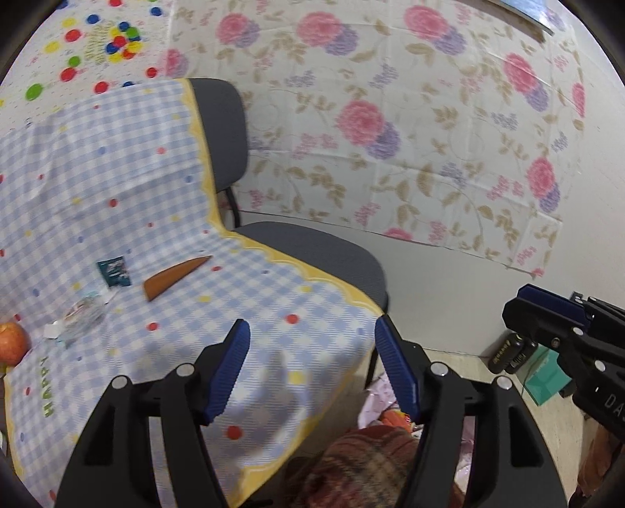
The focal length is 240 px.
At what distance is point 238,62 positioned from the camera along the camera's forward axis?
1.487ft

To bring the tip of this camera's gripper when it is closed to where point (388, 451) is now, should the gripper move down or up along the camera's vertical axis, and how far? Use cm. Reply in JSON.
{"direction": "down", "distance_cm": 13.0}

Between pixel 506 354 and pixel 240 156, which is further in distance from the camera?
pixel 506 354

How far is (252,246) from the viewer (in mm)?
425

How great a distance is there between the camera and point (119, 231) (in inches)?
12.85

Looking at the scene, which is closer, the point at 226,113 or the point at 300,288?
the point at 300,288

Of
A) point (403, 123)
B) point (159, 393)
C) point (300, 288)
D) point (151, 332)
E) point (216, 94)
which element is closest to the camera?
point (159, 393)

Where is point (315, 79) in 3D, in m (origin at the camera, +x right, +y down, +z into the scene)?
(0.007, -0.435, 0.446)

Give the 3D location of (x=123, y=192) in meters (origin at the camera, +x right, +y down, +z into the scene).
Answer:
(-0.326, -0.123, 0.308)

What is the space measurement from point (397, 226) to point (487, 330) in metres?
0.519

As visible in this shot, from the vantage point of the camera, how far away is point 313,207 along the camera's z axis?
0.628m

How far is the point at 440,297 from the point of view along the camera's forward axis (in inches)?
25.75

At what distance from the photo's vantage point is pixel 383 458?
0.151 metres

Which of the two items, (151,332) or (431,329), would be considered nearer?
(151,332)

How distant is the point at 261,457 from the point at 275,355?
0.111 metres

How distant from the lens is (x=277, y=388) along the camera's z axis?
206 mm

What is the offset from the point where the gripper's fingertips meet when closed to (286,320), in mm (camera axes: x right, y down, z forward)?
(-30, 32, 148)

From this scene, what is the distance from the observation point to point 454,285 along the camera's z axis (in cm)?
61.9

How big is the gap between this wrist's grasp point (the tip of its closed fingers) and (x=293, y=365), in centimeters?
12.1

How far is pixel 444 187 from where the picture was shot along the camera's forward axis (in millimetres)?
495

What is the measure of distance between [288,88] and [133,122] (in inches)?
14.42

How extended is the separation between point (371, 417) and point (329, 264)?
31.0 cm

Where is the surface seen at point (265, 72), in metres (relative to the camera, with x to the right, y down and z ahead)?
(-0.117, -0.485, 0.458)

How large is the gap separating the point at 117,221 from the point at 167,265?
0.421 feet

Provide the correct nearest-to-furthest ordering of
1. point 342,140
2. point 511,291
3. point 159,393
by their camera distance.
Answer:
1. point 159,393
2. point 342,140
3. point 511,291

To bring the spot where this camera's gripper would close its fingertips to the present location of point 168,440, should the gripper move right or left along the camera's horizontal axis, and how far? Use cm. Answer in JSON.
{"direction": "left", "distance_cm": 3.6}

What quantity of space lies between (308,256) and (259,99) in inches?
17.48
